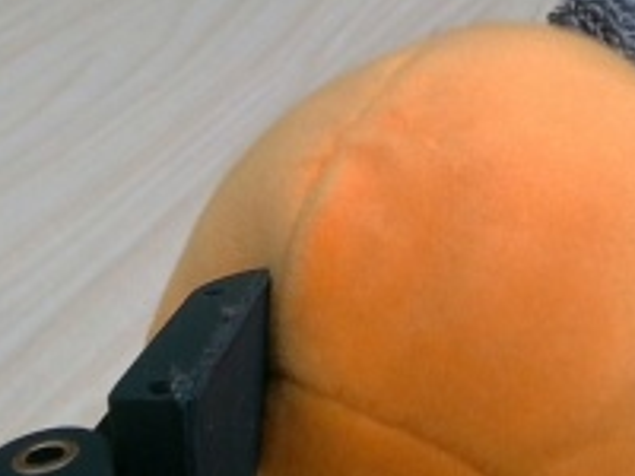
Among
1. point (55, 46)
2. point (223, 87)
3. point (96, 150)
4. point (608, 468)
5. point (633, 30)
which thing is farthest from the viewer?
point (55, 46)

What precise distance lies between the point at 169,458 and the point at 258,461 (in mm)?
24

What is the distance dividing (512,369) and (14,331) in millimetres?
169

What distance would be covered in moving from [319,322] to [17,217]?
184 millimetres

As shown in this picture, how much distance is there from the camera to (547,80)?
92 millimetres

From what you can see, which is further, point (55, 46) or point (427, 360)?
point (55, 46)

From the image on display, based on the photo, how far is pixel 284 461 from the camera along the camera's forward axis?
88 millimetres

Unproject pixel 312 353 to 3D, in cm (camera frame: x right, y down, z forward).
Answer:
(0.0, 1.4, 8.6)

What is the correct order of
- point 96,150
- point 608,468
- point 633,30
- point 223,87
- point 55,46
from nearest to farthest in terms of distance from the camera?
point 608,468 → point 633,30 → point 96,150 → point 223,87 → point 55,46

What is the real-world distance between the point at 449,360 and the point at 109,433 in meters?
0.038

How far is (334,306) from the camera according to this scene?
0.086m

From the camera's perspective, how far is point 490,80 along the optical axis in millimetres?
91

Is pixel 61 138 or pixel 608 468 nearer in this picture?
pixel 608 468

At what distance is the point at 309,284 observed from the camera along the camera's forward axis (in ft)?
0.286

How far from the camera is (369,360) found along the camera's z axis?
83mm

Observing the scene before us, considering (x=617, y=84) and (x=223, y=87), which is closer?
(x=617, y=84)

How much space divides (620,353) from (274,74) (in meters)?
0.236

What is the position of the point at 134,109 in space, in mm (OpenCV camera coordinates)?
(-69, -49, 281)

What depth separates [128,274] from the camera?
221mm

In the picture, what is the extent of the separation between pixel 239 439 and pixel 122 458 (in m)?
0.016

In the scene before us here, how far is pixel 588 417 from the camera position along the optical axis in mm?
77

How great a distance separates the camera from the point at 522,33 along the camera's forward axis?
3.88 inches

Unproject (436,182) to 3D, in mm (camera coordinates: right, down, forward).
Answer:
(15, -7, 86)
